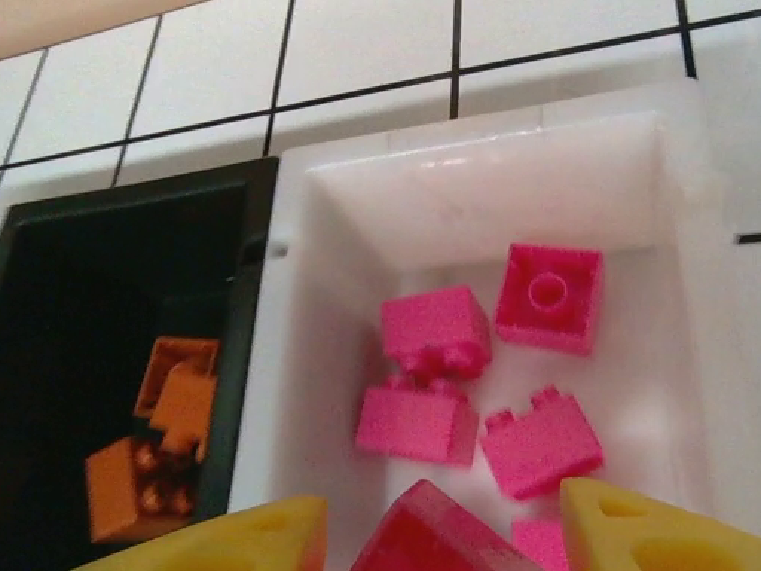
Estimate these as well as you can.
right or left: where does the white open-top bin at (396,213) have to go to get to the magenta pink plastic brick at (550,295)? right
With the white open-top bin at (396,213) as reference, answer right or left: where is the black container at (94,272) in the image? left
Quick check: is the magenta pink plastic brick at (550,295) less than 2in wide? yes
